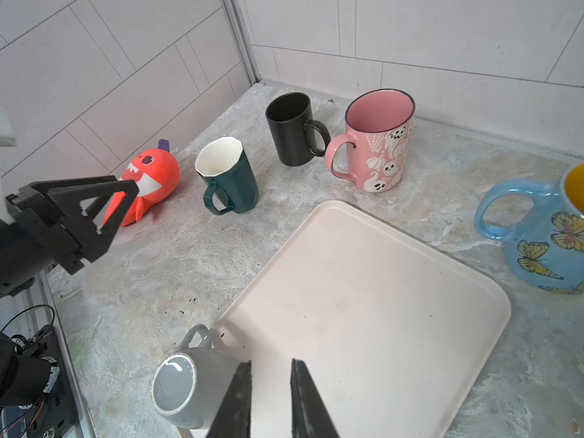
left or right the blue butterfly mug at (561, 248): right
left or right the dark green mug at (237, 198): left
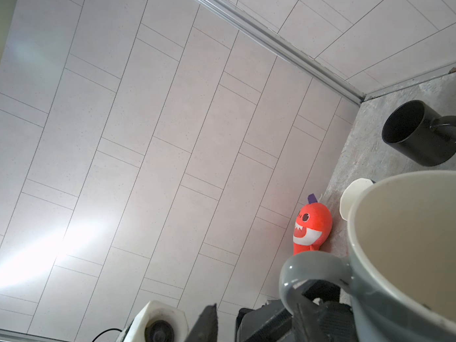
left or right the handle at (455, 121): right
left or right the black mug at (424, 135): right
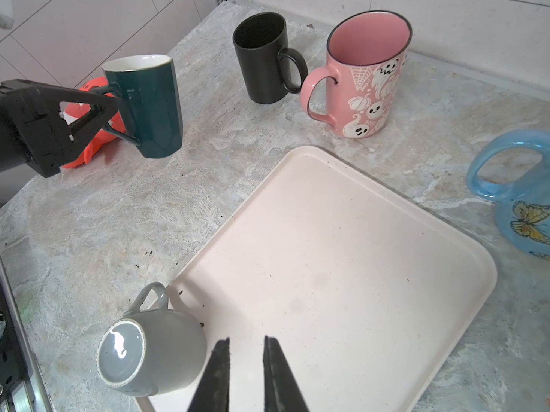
left or right the dark green mug at (139, 76): left
left or right the handle at (547, 143): right
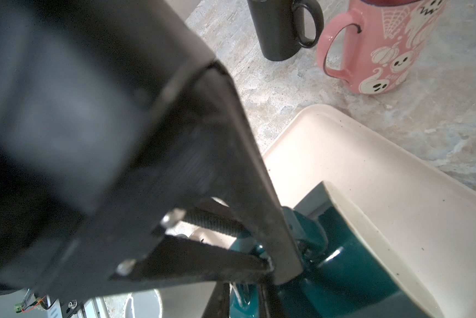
left or right the pink ghost mug at (389, 26): right
